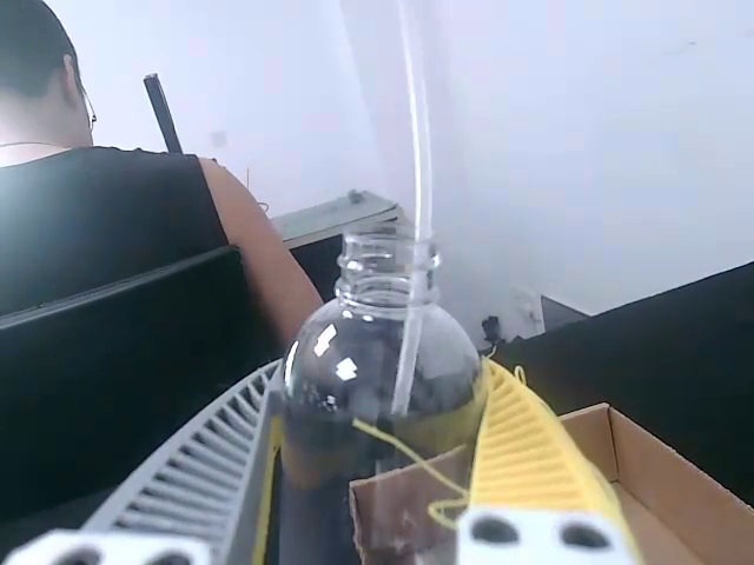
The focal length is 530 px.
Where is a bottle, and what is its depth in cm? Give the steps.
Position in the image: (342, 359)
Endpoints: (286, 393), (482, 397)
Apparent span = √((482 - 286)² + (397 - 393)²) = 196 px
Real span ≈ 3.9 cm
Depth = focal length × real span / apparent span = 530 × 3.9 / 196 = 10.5 cm
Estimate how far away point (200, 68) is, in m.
1.635
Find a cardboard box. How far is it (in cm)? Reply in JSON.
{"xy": [687, 520], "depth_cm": 26.7}
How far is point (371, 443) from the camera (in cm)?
9.9
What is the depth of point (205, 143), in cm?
169.0
